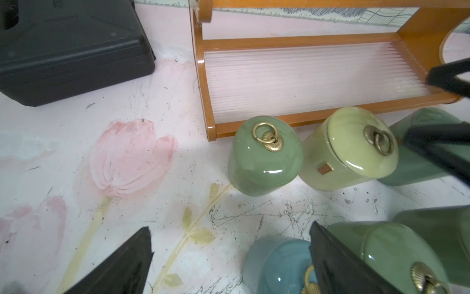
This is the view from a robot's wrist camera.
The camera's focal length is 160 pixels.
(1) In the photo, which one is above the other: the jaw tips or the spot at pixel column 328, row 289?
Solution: the jaw tips
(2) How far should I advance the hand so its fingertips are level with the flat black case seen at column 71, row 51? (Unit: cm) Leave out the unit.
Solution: 17.5
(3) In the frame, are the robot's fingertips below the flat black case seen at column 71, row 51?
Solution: yes
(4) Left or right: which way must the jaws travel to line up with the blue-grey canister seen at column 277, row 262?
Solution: right
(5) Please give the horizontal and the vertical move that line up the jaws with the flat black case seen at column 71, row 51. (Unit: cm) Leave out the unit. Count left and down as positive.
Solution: (20.5, -9.1)
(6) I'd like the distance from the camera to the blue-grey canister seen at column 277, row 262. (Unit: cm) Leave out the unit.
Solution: 12.8
